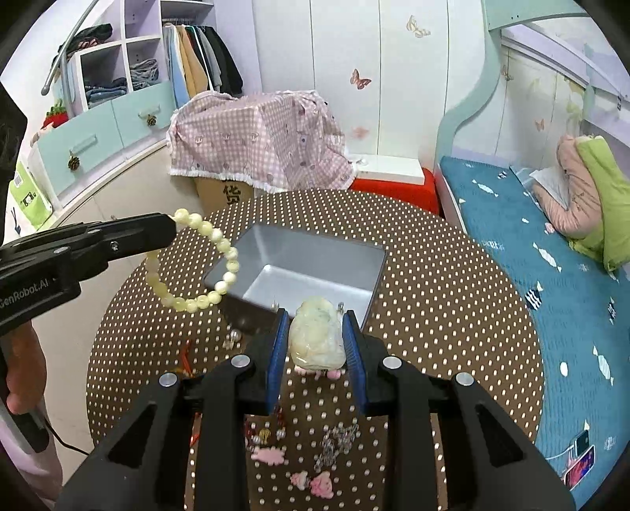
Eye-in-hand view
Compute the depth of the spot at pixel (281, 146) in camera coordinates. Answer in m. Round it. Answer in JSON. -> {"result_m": 0.93}
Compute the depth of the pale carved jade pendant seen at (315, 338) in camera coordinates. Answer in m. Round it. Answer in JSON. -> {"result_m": 0.12}
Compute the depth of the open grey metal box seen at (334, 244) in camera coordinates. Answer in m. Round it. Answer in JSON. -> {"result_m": 0.23}
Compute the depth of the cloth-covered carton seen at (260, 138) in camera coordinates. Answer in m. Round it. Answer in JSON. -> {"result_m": 0.78}
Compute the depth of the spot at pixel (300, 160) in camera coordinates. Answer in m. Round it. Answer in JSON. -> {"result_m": 1.17}
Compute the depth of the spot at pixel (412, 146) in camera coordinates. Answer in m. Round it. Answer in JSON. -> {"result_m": 1.32}
